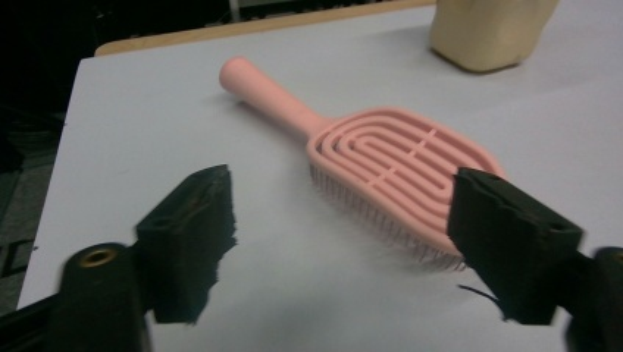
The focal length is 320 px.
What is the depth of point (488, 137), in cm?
24.2
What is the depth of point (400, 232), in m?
0.166
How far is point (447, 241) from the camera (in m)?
0.143
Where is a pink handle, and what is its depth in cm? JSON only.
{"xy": [246, 81], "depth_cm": 24.3}
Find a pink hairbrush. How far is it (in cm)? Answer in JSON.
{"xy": [388, 157], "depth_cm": 17.8}
